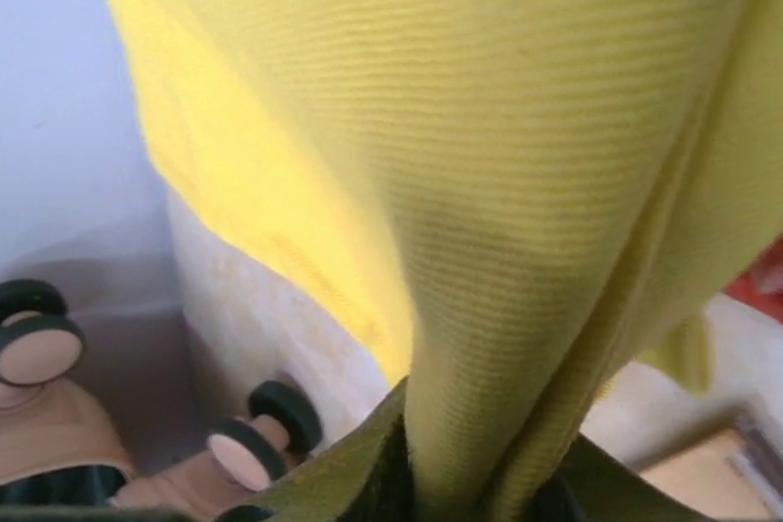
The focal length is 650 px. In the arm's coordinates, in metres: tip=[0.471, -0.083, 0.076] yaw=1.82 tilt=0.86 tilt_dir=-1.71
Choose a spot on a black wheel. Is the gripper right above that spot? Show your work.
Black wheel: at (21, 295)
Where the gripper would land: (623, 295)
Offset right in the image ≈ -0.372 m
Offset up in the image ≈ -0.129 m
Image right, in the arm's axes = (cos(yaw), sin(yaw)) = (cos(1.82), sin(1.82)) = (-0.247, 0.969)
Image up, in the arm's axes = (-sin(yaw), cos(yaw)) = (-0.969, -0.247)
Move = offset right × image right + offset up × image up = -0.372 × (-0.247, 0.969) + (-0.129) × (-0.969, -0.247) = (0.217, -0.329) m
Target = tip + move = (0.471, -0.083) + (0.217, -0.329) = (0.688, -0.412) m
Distance to move = √(0.217² + (-0.329)²) = 0.394 m
Lined up (within 0.02 m)? 0.394 ≥ 0.02, so no
